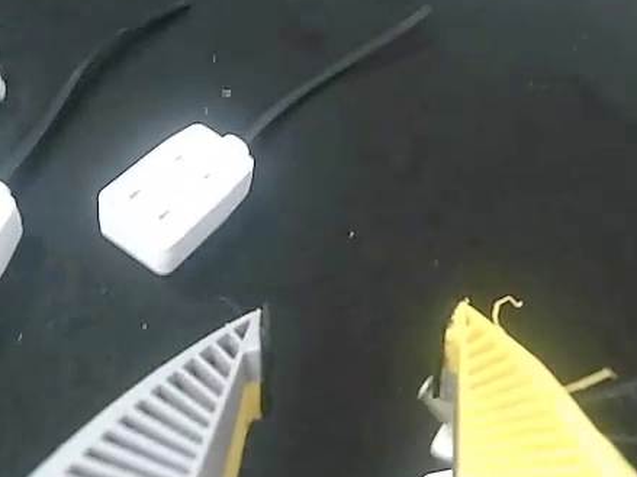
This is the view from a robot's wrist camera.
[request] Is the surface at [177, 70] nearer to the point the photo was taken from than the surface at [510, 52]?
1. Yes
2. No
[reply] 1. Yes
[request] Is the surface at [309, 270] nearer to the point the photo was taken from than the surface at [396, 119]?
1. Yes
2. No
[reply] 1. Yes
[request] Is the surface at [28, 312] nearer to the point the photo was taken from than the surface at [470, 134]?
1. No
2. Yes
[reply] 2. Yes
